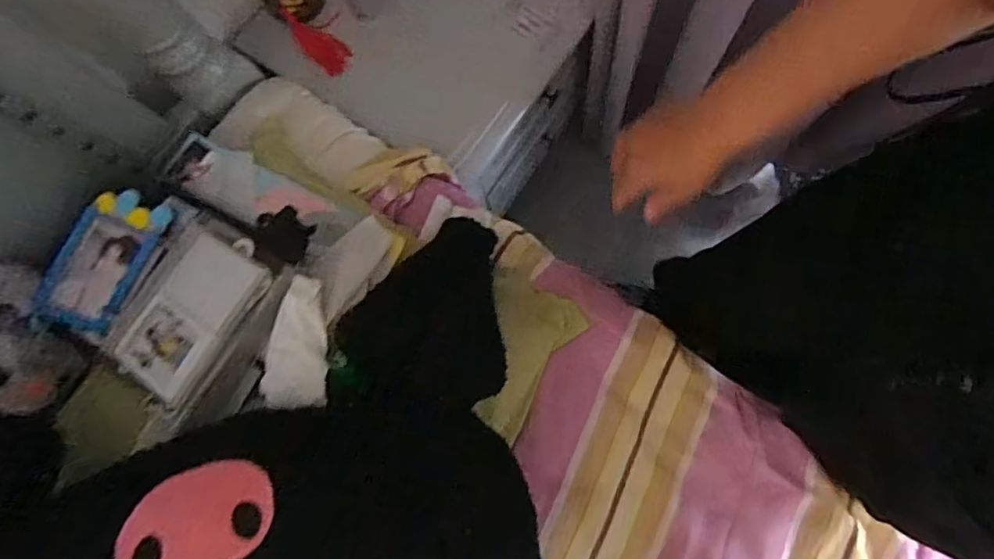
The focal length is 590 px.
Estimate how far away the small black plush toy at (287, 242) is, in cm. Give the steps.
Opposite edges: (295, 208), (257, 260)
Actual size ~ 5.8 cm
Apparent size = sqrt((295 - 257)**2 + (260 - 208)**2) = 64 px
Distance from the camera = focal length * actual size / apparent size = 590 * 5.8 / 64 = 53.5 cm
